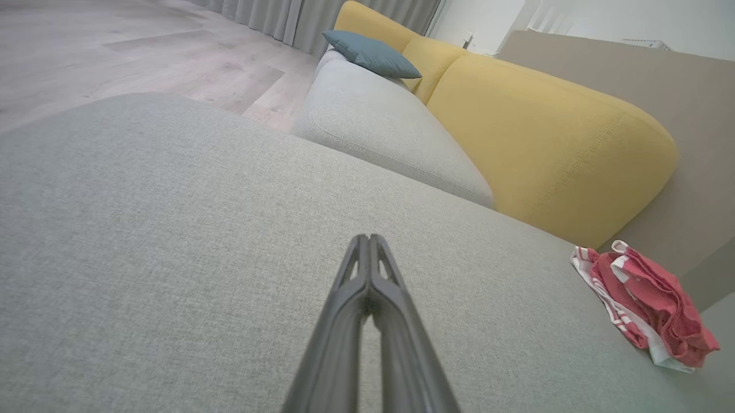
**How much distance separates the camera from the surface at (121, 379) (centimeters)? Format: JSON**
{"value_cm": 13.3}

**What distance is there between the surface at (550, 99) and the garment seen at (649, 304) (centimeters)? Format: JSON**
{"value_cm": 63.7}

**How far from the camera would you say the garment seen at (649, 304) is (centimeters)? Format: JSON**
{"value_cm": 34.0}

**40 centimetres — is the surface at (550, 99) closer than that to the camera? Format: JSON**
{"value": false}

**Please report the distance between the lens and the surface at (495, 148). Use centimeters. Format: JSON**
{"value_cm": 90.7}

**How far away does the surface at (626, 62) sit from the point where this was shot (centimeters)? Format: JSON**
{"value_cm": 90.1}

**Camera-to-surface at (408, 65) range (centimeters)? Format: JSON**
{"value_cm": 170.4}

